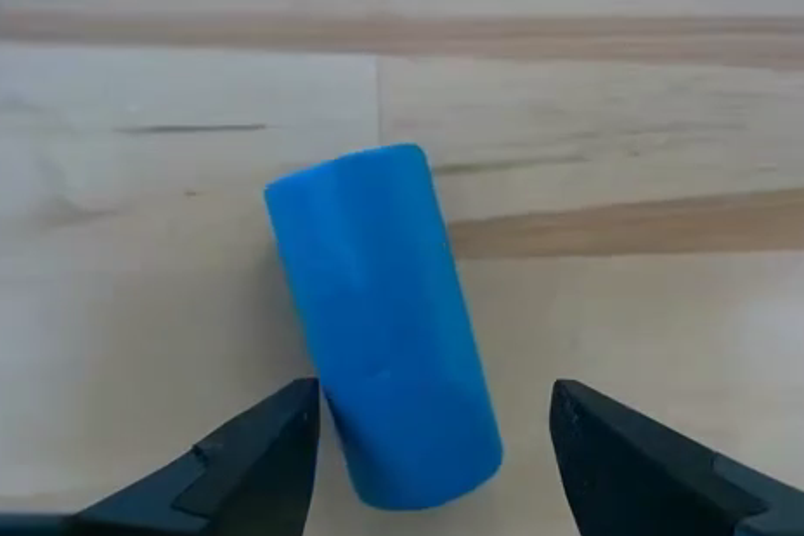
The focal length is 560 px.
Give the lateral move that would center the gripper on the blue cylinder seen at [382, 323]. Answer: Left by 1.2 cm.
